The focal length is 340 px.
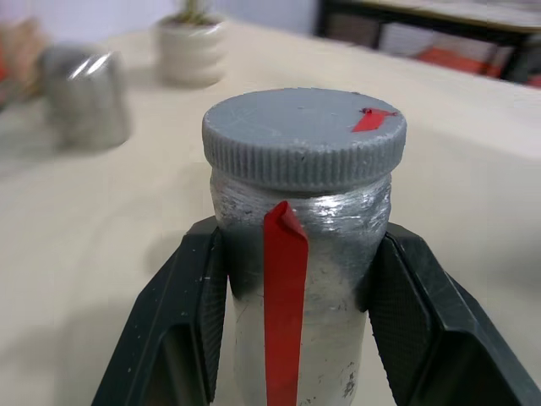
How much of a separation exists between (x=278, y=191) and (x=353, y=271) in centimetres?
2.6

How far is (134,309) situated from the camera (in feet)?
0.208

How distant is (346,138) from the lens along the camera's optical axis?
0.210 ft

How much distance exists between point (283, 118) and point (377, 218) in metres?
0.030

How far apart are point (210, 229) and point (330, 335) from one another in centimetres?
3.9

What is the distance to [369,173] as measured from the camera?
6.5cm

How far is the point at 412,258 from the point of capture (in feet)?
0.228

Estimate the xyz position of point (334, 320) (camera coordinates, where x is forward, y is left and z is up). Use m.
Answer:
(0.078, -0.015, -0.027)

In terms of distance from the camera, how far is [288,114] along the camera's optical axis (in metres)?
0.078

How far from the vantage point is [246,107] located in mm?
83

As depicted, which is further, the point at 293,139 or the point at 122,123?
the point at 122,123

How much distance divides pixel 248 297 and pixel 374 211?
1.42 inches

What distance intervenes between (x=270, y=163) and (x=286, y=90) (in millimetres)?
44

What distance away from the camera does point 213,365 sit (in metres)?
0.068

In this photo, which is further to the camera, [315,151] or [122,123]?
[122,123]

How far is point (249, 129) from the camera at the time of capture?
0.227ft

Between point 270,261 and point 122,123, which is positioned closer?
point 270,261

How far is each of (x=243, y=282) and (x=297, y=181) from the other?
31mm

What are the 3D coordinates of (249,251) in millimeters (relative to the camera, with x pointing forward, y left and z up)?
(74, 5, -10)

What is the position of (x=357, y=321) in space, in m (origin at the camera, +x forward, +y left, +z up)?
(0.083, -0.022, -0.030)

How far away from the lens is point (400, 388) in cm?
6.8
